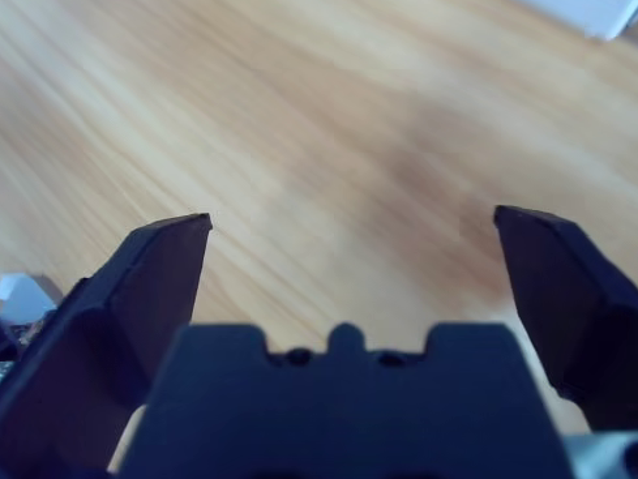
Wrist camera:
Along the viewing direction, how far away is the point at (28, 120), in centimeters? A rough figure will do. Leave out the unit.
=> 27
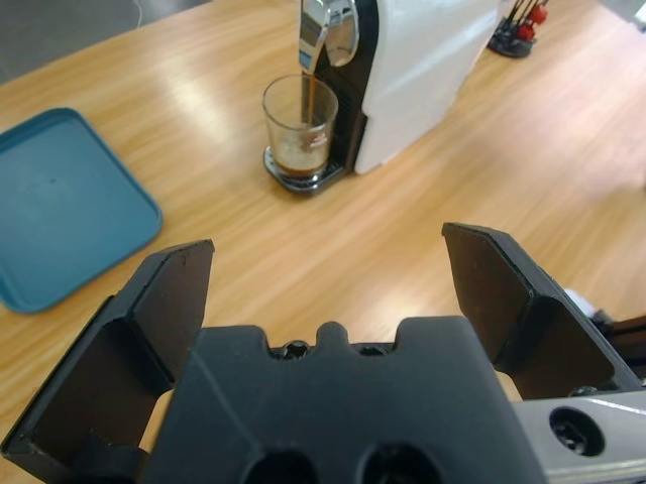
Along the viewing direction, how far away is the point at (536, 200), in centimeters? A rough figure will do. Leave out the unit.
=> 42
